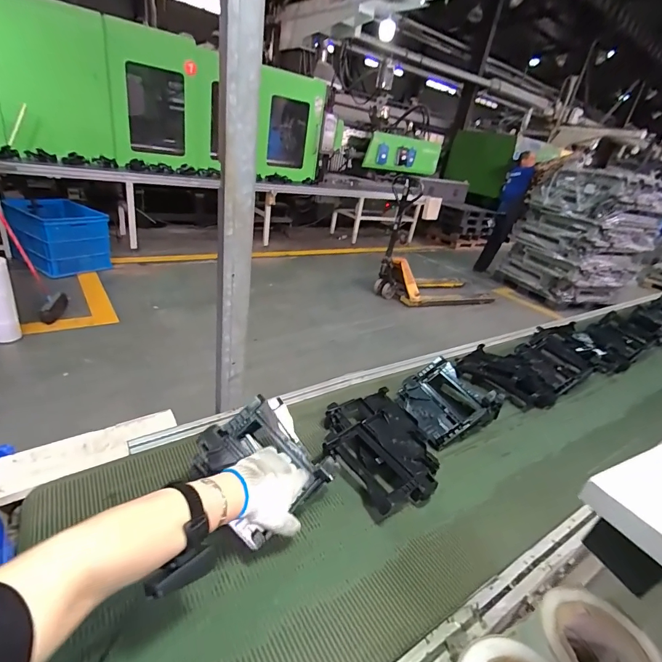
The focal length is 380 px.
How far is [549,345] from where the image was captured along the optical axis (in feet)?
3.987

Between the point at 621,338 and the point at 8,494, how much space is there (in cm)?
171.0

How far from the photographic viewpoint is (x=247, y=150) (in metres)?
0.637

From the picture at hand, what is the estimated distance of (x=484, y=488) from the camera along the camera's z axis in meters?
0.748

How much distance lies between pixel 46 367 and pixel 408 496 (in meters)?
2.196

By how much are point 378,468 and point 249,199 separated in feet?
1.824

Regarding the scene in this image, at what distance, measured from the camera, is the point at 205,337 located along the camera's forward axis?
2.383 metres

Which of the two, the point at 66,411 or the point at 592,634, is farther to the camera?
the point at 66,411

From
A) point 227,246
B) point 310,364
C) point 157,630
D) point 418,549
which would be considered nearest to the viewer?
point 157,630

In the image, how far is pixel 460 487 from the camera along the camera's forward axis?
735mm

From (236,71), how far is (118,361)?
206.0 centimetres

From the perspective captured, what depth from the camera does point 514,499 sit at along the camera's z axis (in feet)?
2.422

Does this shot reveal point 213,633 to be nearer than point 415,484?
Yes

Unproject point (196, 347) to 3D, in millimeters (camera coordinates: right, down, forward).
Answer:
(-840, 106, 2333)

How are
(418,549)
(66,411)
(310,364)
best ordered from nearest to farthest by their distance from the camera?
(418,549) → (66,411) → (310,364)

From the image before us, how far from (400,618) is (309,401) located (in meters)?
0.476

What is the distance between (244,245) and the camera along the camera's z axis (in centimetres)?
68.5

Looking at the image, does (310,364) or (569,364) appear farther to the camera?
(310,364)

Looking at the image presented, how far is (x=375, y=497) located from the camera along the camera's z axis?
25.13 inches

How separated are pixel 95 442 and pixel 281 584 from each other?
46.0cm

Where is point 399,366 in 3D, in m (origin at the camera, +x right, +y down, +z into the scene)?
(0.194, 0.101, 1.088)

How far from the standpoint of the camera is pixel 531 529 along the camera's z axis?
2.233 ft

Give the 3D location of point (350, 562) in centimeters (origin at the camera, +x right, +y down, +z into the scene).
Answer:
(3.0, 35.7, 58.0)
